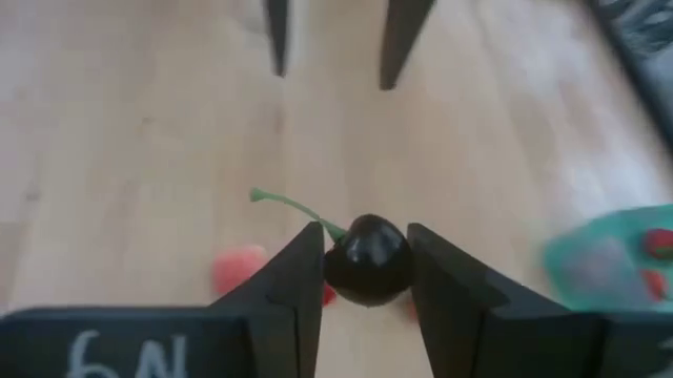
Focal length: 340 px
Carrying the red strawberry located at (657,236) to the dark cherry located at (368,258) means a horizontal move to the left in the frame.
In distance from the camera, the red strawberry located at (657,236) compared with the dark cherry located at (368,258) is farther.
